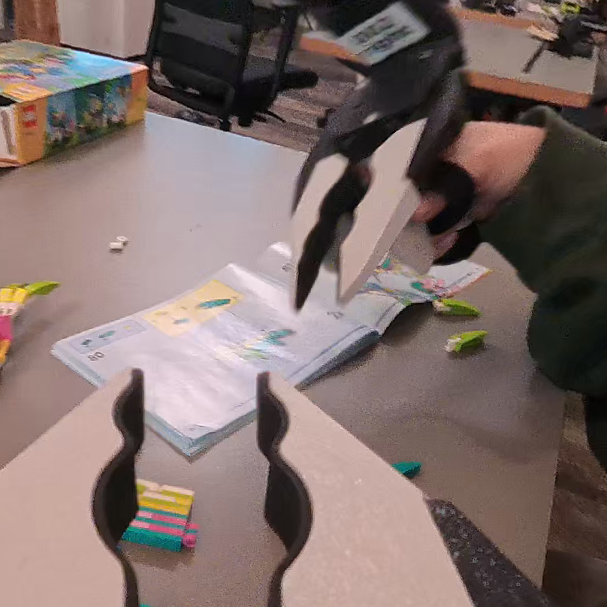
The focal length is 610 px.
Can you tell how much farther the camera is from the torn box near x=19, y=99 than from the open instruction booklet near x=229, y=341?
Options: 20.1 cm | 33.8 cm
20.1 cm
Distance from the open instruction booklet near x=229, y=341 to the torn box near x=19, y=99?
Options: 38.0 cm | 81.4 cm
38.0 cm
What's the spatial distance between point x=130, y=277 and point x=225, y=448?
Options: 69.0 cm | 127.2 cm | 37.4 cm | 20.3 cm
20.3 cm
